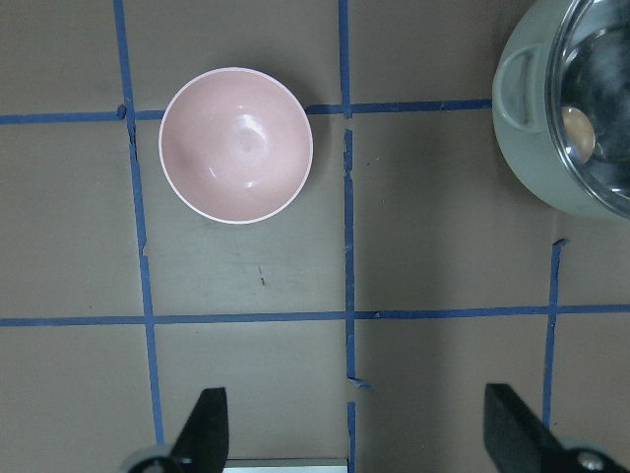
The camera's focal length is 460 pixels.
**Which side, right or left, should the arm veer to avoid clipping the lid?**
left

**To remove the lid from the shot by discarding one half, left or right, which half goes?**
right

